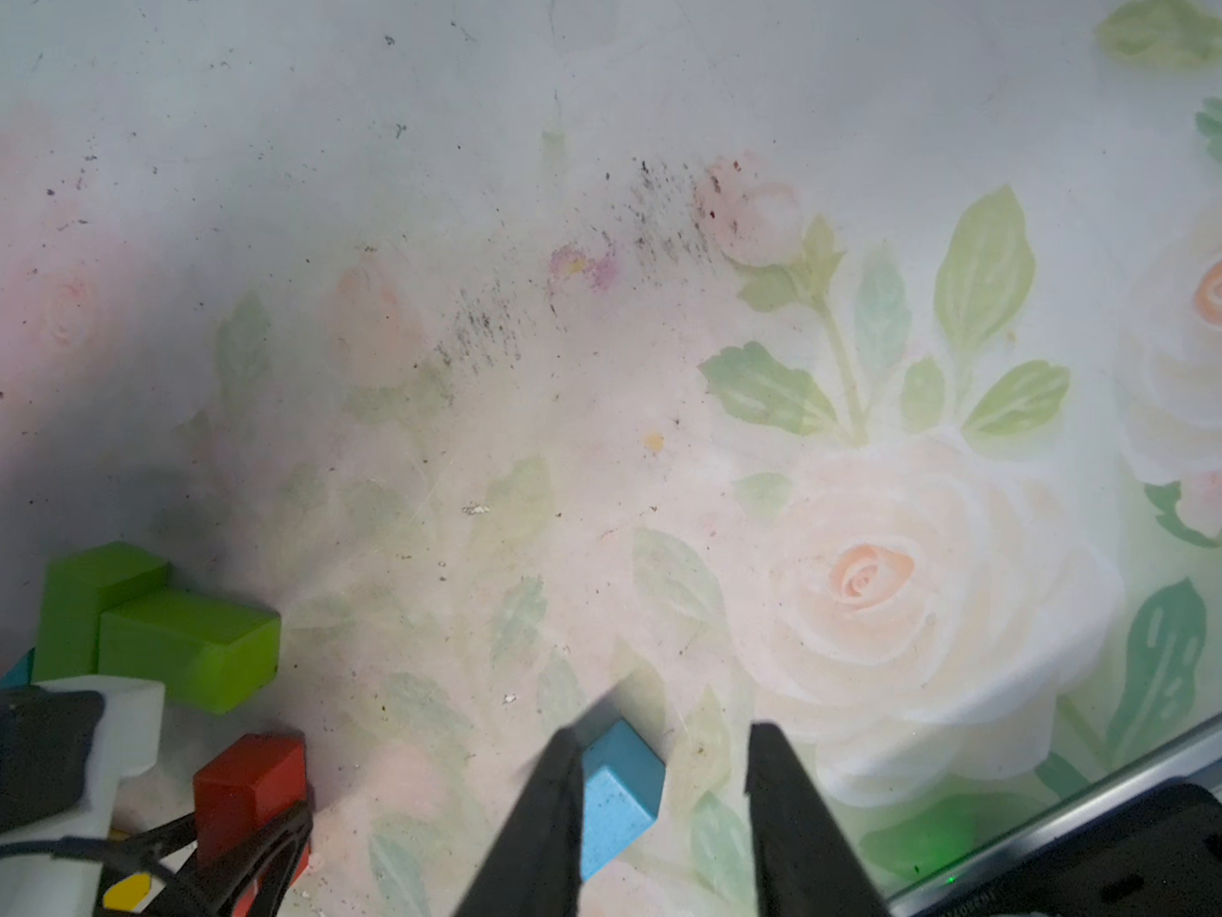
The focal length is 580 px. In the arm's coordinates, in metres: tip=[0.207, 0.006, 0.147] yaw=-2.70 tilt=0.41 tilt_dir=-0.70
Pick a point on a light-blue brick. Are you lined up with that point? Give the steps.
Light-blue brick: pixel (620, 786)
Spot straight below the gripper: (715, 514)
Gap right in the image ≈ -0.031 m
Gap up in the image ≈ -0.091 m
Image right, in the arm's axes = (cos(yaw), sin(yaw)) = (cos(-2.70), sin(-2.70)) = (-0.904, -0.427)
Image up, in the arm's axes = (-sin(yaw), cos(yaw)) = (0.427, -0.904)
Move = gap right × image right + gap up × image up = -0.031 × (-0.904, -0.427) + (-0.091) × (0.427, -0.904) = (-0.011, 0.096) m
Target = tip + move = (0.207, 0.006) + (-0.011, 0.096) = (0.196, 0.102) m
Length of the move = √((-0.011)² + 0.096²) = 0.097 m
Lined up (within 0.02 m)? 0.097 ≥ 0.02, so no
